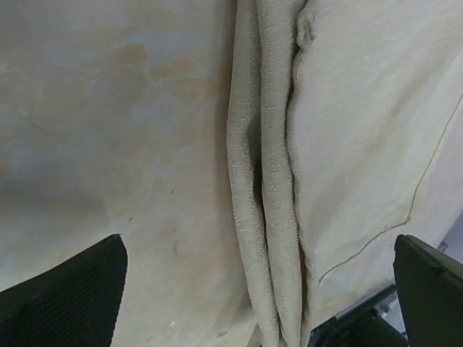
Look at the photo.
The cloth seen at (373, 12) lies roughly 11.2 cm from the fingertips.
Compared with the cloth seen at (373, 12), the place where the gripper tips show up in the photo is lower.
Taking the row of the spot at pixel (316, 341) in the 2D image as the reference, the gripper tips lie above it.
